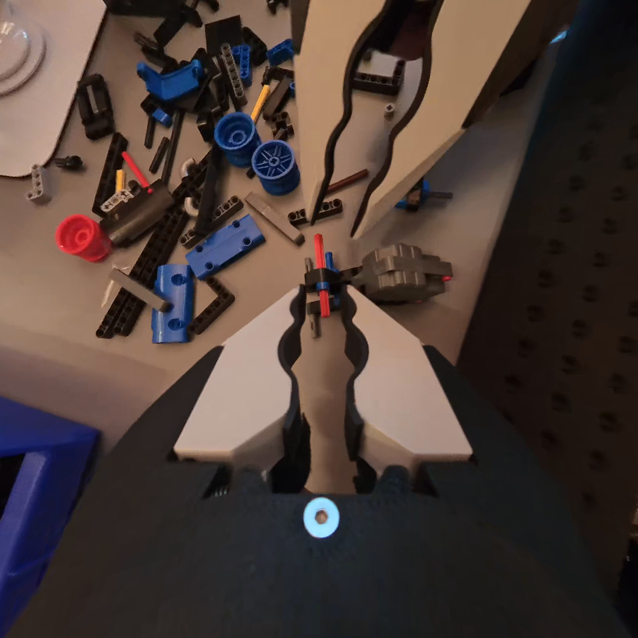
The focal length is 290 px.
Query: Of pixel (205, 464) and pixel (280, 363), which lies nearer to the camera?
Result: Should be pixel (205, 464).
Query: Is pixel (189, 391) or pixel (117, 145) the nearer one?
Result: Pixel (189, 391) is nearer.
Query: what is distance of pixel (47, 179) to the camera
(in m)
Result: Maybe 0.244 metres.
Query: What's the depth to pixel (561, 320) (m)?
Result: Maybe 0.157 metres.
Query: Determine whether pixel (418, 62) is located at a distance greater than 0.35 metres from the camera.
Result: no
Query: How distant is pixel (418, 62) from pixel (280, 363) (m)?
Result: Roughly 0.264 metres.
